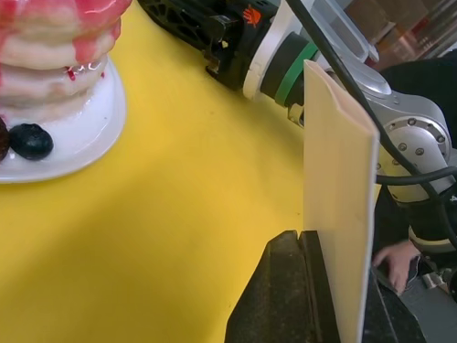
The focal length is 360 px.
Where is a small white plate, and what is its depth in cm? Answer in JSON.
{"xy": [100, 116], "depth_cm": 14.5}
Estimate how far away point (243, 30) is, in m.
0.243
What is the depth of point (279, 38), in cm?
23.9
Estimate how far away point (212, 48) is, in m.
0.247
